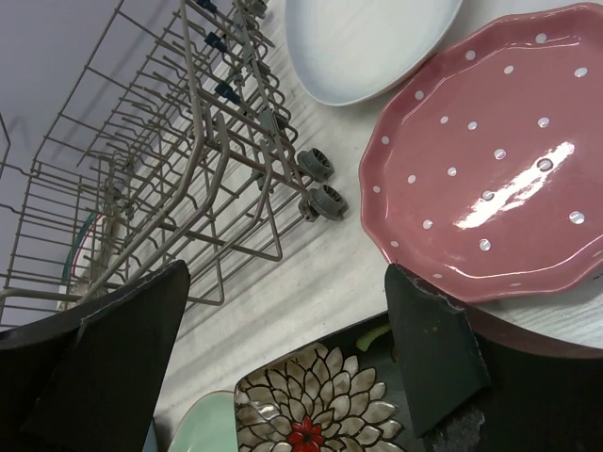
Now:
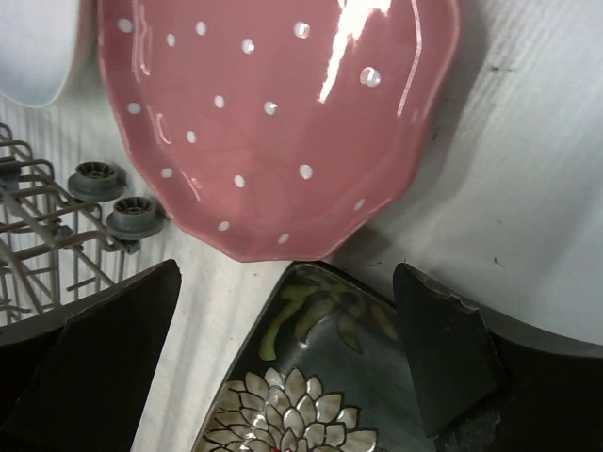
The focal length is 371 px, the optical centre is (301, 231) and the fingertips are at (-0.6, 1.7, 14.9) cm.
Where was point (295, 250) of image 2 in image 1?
[444, 286]
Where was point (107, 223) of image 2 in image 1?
[310, 192]
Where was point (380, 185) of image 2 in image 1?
[540, 280]
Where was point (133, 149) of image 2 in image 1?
[365, 161]
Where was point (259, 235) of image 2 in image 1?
[418, 264]
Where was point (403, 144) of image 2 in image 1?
[578, 265]
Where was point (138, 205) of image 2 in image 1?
[333, 196]
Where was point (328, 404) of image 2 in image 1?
[379, 409]
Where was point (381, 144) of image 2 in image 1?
[556, 258]
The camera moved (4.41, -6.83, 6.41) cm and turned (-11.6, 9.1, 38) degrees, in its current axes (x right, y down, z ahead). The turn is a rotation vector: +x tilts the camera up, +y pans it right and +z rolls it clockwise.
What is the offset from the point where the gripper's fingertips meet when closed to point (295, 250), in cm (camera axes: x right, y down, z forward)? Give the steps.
In image 1: (444, 286)
Lens distortion: small
With the camera's turn undone = (444, 286) rotated by (11.6, -9.1, -38) degrees = (365, 137)
Disparity in y = 137 − 250 = -113 px
Pixels from centre = 137 − 231 = -94 px
Depth = (focal length × move down − pixels from centre × move ahead) ÷ disparity = (371 × (-6.83) − (-94) × 6.41) ÷ (-113) = (-2533.93 − (-602.54)) ÷ (-113) = -1931.39 ÷ (-113) = 17.1 cm
Right of the camera = (x − centre x) × depth ÷ focal length = (295 − 301) × 17.1 ÷ 371 = -0.3 cm
Down from the camera = (y − centre y) × depth ÷ focal length = (250 − 231) × 17.1 ÷ 371 = 0.9 cm
From the fingertips = (right, down, depth) − fingertips = (-0.3, 0.9, 17.1) − (-0.6, 1.7, 14.9) = (0.3, -0.8, 2.2) cm
Would the fingertips close on that exact spot? no
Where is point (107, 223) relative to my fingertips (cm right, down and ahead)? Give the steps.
In image 1: (310, 192)
Lens distortion: small
With the camera's turn undone = (310, 192) rotated by (11.6, -9.1, -38) degrees = (201, 140)
Disparity in x = 201 − 107 = 94 px
Pixels from centre = 201 − 301 = -100 px
Depth = (focal length × move right − pixels from centre × move ahead) ÷ disparity = (371 × 4.41 − (-100) × 6.41) ÷ 94 = (1636.11 − (-641)) ÷ 94 = 2277.11 ÷ 94 = 24.2 cm
Right of the camera ≈ -12.8 cm
Down from the camera ≈ -0.5 cm
From the fingertips = (right, down, depth) − fingertips = (-12.8, -0.5, 24.2) − (-0.6, 1.7, 14.9) = (-12.2, -2.2, 9.3) cm
Would the fingertips close on that exact spot? no
